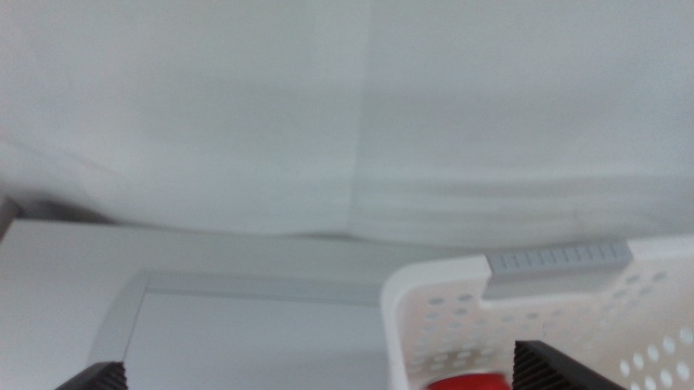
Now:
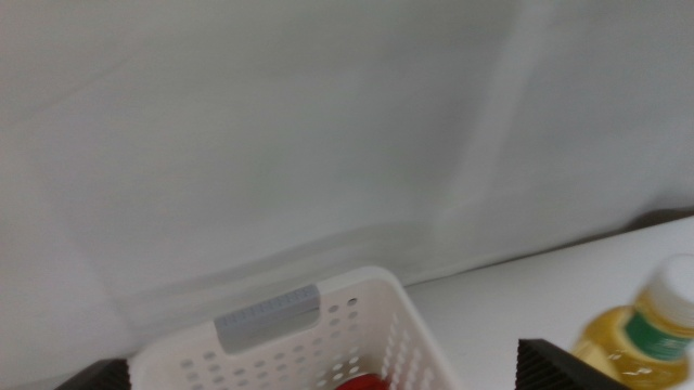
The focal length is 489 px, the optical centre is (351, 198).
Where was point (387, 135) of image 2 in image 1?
out of view
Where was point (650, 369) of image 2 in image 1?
out of view
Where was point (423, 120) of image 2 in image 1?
out of view
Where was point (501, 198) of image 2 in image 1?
out of view
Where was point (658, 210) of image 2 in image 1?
out of view
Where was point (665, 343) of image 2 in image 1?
out of view
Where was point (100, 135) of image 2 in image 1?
out of view
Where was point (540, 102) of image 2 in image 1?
out of view
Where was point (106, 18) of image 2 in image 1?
out of view
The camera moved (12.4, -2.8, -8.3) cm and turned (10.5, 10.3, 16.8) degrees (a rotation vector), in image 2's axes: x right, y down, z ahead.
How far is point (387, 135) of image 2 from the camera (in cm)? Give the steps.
Same point in image 1: out of view, so can't triangulate
Depth by eye ≈ 30.4 cm
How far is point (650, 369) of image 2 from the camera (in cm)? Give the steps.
Same point in image 1: out of view, so can't triangulate
Depth by eye ≈ 25.9 cm
